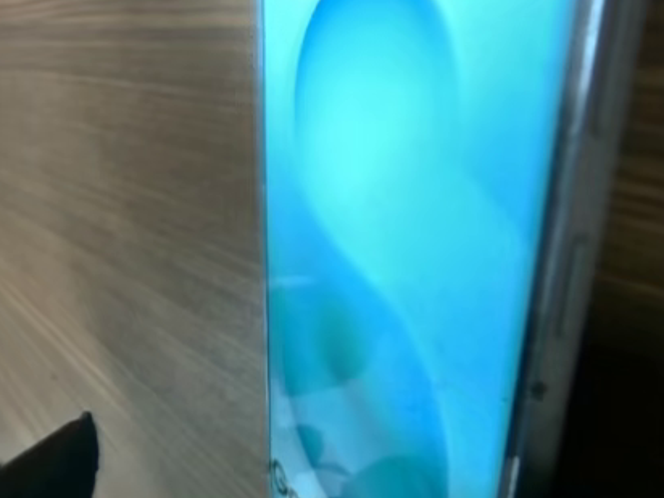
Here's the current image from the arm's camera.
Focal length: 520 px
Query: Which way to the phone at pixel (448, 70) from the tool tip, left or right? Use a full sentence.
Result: Horizontally, the phone at pixel (448, 70) is offset from the gripper to the right.
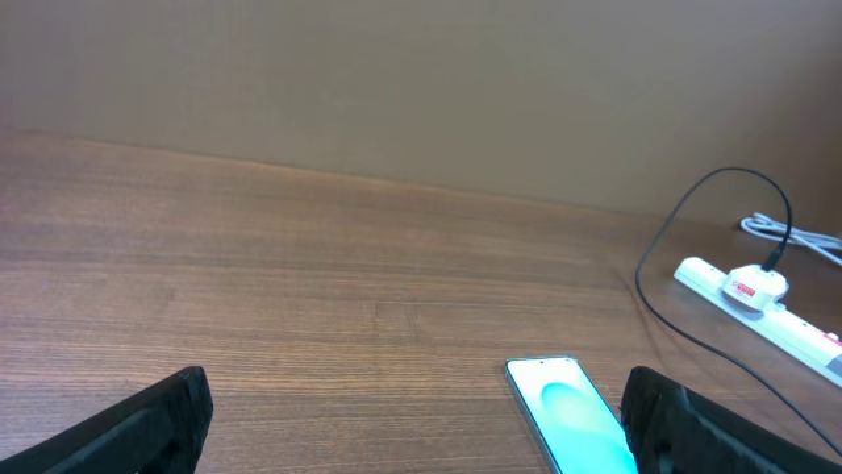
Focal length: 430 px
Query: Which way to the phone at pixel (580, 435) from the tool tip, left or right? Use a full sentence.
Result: Horizontally, the phone at pixel (580, 435) is offset from the gripper to the right.
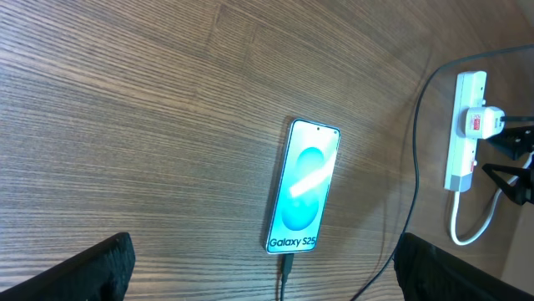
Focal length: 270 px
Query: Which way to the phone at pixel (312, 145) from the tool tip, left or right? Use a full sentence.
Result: Horizontally, the phone at pixel (312, 145) is offset from the gripper to the right.
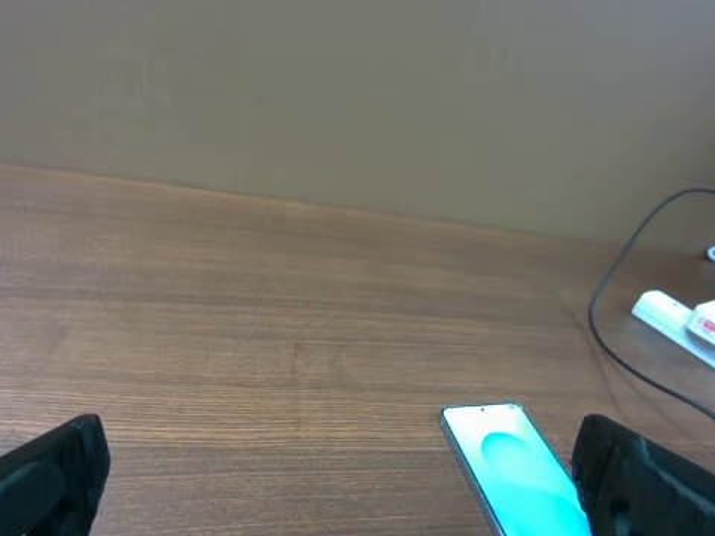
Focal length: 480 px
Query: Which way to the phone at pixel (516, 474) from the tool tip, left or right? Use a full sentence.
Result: Horizontally, the phone at pixel (516, 474) is offset from the gripper to the right.
